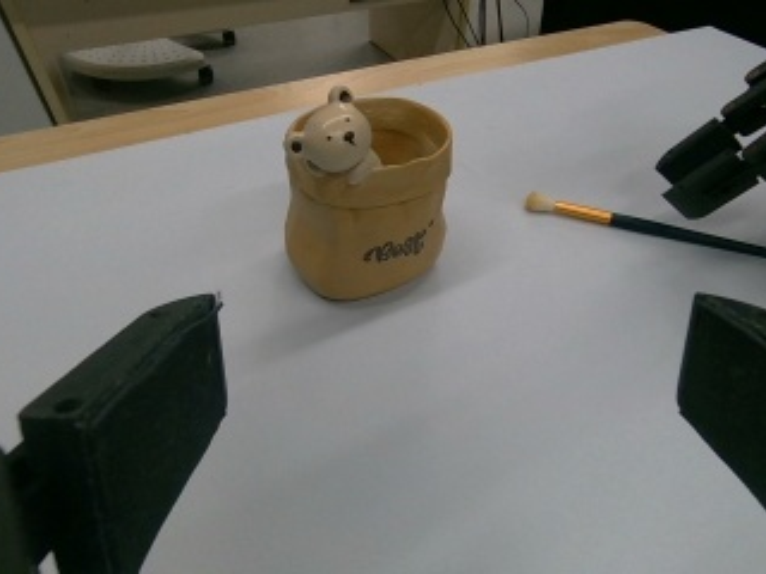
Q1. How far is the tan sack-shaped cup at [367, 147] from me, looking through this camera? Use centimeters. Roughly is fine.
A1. 21 cm or so.

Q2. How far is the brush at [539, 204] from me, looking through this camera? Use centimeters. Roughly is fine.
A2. 33 cm or so.

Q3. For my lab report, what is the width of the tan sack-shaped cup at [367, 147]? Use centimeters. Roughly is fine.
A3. I'd put it at 7 cm.

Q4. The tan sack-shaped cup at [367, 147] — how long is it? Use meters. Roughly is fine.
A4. That's around 0.10 m.

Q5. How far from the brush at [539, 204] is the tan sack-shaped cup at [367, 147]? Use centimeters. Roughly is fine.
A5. Approximately 16 cm.

